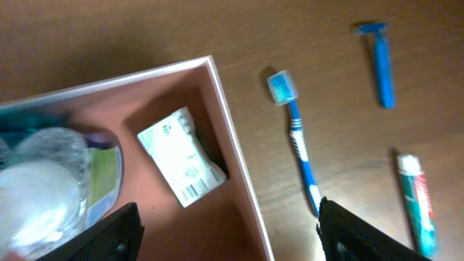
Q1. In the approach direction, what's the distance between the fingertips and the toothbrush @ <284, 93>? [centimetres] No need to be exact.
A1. 20 centimetres or so.

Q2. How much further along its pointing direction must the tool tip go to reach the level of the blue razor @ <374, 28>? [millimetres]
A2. About 268 millimetres.

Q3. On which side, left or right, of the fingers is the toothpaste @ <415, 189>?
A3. Right, that's it.

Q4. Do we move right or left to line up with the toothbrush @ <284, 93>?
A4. Right, as far as I can tell.

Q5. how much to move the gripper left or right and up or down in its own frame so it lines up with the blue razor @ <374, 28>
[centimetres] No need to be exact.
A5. It's 19 centimetres to the right and 6 centimetres up in the gripper's frame.

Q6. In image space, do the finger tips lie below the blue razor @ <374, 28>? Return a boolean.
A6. True.

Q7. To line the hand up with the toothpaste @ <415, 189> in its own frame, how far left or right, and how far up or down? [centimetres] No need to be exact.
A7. The alignment correction needed for the toothpaste @ <415, 189> in the gripper's frame is 24 centimetres to the right and 13 centimetres down.

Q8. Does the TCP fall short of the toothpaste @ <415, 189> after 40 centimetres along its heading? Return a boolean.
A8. False

